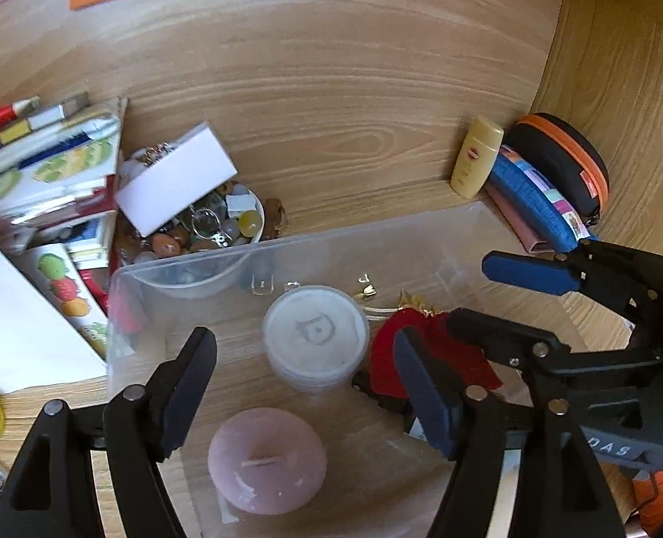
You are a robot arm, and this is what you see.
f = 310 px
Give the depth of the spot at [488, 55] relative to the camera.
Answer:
Roughly 24.3 centimeters from the viewpoint.
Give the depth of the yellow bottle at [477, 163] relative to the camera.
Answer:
Roughly 30.8 centimeters from the viewpoint.
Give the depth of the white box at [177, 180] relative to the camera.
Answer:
Roughly 14.9 centimeters from the viewpoint.
